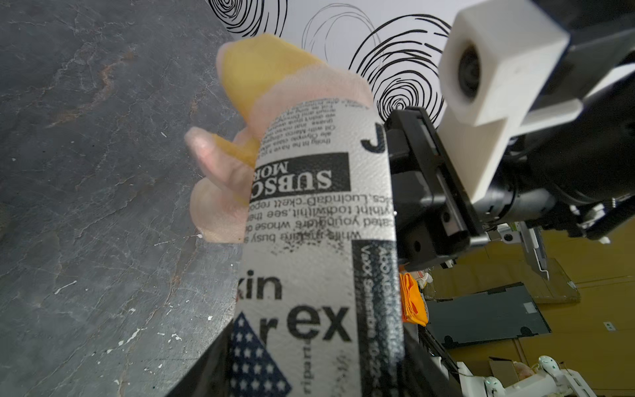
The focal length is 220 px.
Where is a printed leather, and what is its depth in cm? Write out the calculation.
Position in the image: (316, 240)
Endpoints: (243, 247), (396, 247)
Apparent span = 396 − 243 = 153 px
Physical span ≈ 5.7 cm
Depth = focal length × physical span ÷ apparent span = 220 × 5.7 ÷ 153 = 8.2 cm
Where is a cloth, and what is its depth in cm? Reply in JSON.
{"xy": [267, 79], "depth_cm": 12.7}
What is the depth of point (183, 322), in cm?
26.4
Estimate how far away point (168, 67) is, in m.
0.375
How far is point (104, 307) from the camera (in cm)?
21.9
